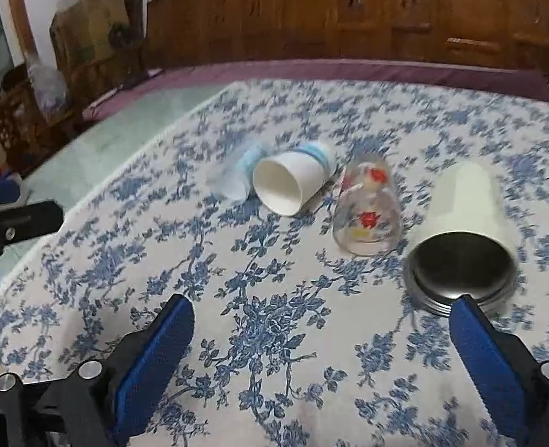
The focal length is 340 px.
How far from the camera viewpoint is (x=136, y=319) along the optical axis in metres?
0.317

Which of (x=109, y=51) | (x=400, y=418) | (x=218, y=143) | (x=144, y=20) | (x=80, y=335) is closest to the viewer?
(x=400, y=418)

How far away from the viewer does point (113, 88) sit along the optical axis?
1658mm

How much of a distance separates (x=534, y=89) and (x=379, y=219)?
926 millimetres

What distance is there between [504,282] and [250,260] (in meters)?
0.241

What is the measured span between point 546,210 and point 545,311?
0.488 feet

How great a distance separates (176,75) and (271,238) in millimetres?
1538

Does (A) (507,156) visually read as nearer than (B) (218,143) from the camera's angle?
Yes

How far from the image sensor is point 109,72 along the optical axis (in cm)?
163.4

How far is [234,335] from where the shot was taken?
28.6cm

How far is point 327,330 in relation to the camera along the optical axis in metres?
0.271

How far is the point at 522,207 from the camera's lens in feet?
1.035

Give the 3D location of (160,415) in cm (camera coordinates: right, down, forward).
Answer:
(-9.7, 15.5, 23.4)

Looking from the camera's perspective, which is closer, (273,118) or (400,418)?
(400,418)

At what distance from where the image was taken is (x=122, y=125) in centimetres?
81.4

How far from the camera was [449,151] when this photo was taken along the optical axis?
0.426 metres

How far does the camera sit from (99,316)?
1.079ft

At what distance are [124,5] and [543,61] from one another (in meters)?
2.237

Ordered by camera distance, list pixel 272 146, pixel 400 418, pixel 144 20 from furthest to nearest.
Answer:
pixel 144 20 > pixel 272 146 > pixel 400 418

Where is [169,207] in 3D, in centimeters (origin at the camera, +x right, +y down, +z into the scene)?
(-14.6, -2.1, 45.7)

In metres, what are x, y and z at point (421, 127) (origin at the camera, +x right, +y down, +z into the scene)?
(0.232, -0.153, 0.491)

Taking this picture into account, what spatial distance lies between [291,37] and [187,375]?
1.458m

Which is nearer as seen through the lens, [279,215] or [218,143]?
[279,215]
